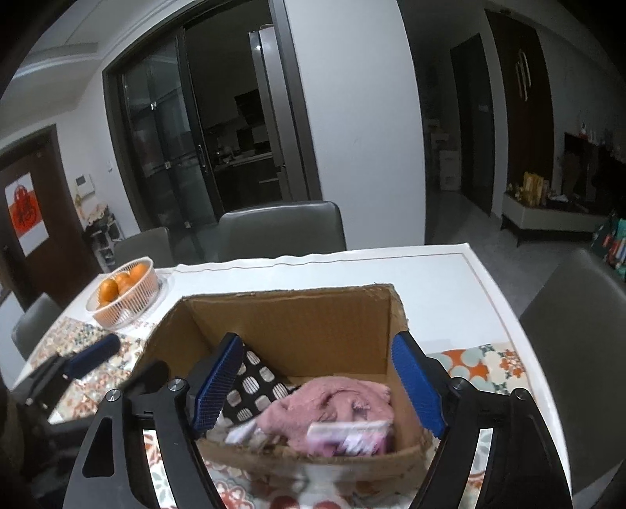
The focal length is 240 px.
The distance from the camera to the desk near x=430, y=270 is 44.7 centimeters.
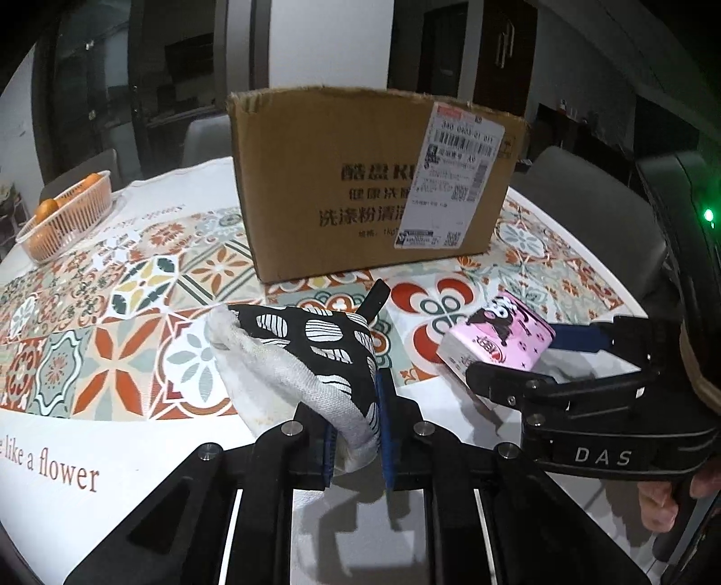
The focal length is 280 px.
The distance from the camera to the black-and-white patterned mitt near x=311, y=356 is 10.6 centimeters.
